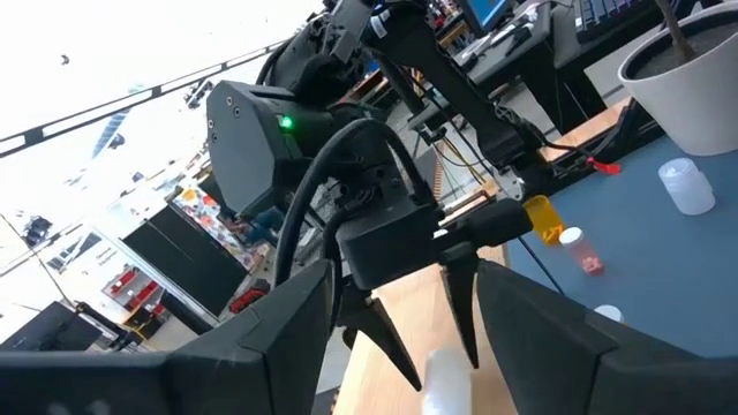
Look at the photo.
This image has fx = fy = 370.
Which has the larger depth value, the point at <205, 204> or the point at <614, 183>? The point at <205, 204>.
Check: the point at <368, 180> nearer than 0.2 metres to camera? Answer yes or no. No.
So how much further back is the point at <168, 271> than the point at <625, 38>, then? About 3.46 metres.
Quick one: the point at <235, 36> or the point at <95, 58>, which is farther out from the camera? The point at <235, 36>.
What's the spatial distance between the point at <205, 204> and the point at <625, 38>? About 4.80 metres.
